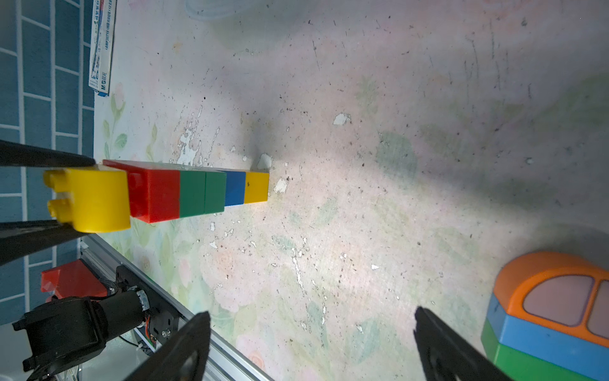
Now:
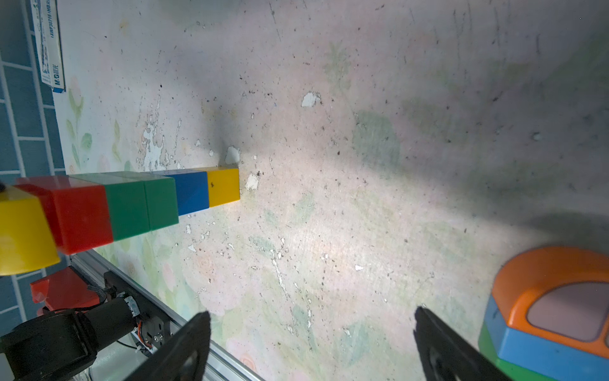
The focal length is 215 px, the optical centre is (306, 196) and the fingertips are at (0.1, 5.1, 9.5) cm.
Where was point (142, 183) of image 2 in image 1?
[204, 173]
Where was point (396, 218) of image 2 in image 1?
[411, 223]
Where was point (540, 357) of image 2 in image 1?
[534, 341]
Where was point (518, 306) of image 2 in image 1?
[516, 295]
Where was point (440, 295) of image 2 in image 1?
[448, 293]
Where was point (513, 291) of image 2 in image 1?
[511, 285]
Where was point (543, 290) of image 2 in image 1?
[536, 281]
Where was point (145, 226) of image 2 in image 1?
[201, 209]
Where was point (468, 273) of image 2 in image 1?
[473, 274]
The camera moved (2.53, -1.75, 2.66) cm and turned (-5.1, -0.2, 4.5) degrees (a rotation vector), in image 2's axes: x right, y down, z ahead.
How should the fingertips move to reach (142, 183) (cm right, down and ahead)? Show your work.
Same point in image 1: (204, 173)
Lens distortion: small
Corrected for the turn = (204, 173) rotated by (5.1, 0.2, -4.5) degrees = (201, 162)
Disparity in x = 201 − 142 = 59 px
Pixels from centre = 201 − 306 = -105 px
Depth = (focal length × move right − pixels from centre × move ahead) ÷ disparity = (215 × 2.53 − (-105) × 2.66) ÷ 59 = (543.95 − (-279.3)) ÷ 59 = 823.25 ÷ 59 = 14.0 cm
Right of the camera = (x − centre x) × depth ÷ focal length = (142 − 306) × 14.0 ÷ 215 = -10.7 cm
Down from the camera = (y − centre y) × depth ÷ focal length = (183 − 196) × 14.0 ÷ 215 = -0.8 cm
From the fingertips = (right, down, depth) − fingertips = (-10.7, -0.8, 14.0) − (0.1, 5.1, 9.5) = (-10.8, -5.9, 4.5) cm
Would closing now pinch that exact spot? no
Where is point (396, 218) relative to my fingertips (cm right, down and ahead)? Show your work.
Same point in image 1: (411, 223)
Lens distortion: small
Corrected for the turn = (411, 223) rotated by (5.1, 0.2, -4.5) degrees = (412, 195)
Disparity in y = 195 − 218 = -23 px
Pixels from centre = 195 − 196 = -1 px
Depth = (focal length × move down − pixels from centre × move ahead) ÷ disparity = (215 × (-1.75) − (-1) × 2.66) ÷ (-23) = (-376.25 − (-2.66)) ÷ (-23) = -373.59 ÷ (-23) = 16.2 cm
Right of the camera = (x − centre x) × depth ÷ focal length = (396 − 306) × 16.2 ÷ 215 = 6.8 cm
Down from the camera = (y − centre y) × depth ÷ focal length = (218 − 196) × 16.2 ÷ 215 = 1.7 cm
From the fingertips = (right, down, depth) − fingertips = (6.8, 1.7, 16.2) − (0.1, 5.1, 9.5) = (6.7, -3.4, 6.7) cm
Would closing now pinch that exact spot? no
